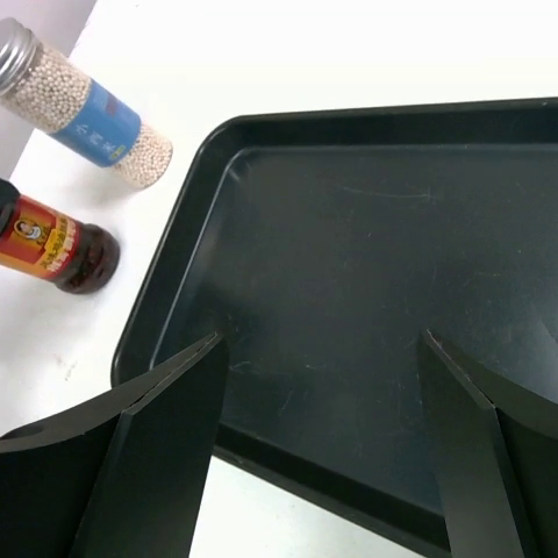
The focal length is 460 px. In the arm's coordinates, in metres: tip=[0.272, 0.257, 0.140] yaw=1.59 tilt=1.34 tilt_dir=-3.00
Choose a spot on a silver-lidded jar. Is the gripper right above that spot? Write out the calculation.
Silver-lidded jar: at (13, 66)
Where the gripper would land: (432, 402)
Offset right in the picture ≈ -0.228 m
Offset up in the picture ≈ 0.223 m
Picture right, in the arm's axes = (cos(yaw), sin(yaw)) = (cos(1.59), sin(1.59)) = (-0.019, 1.000)
Picture up, in the arm's axes = (-sin(yaw), cos(yaw)) = (-1.000, -0.019)
Move = offset right * picture right + offset up * picture up = -0.228 * (-0.019, 1.000) + 0.223 * (-1.000, -0.019) = (-0.219, -0.232) m
New position = tip + move = (0.272, 0.257) + (-0.219, -0.232) = (0.053, 0.025) m
Length of the move = sqrt((-0.219)^2 + (-0.232)^2) = 0.319 m
Lined up (within 0.02 m)? 0.319 >= 0.02, so no
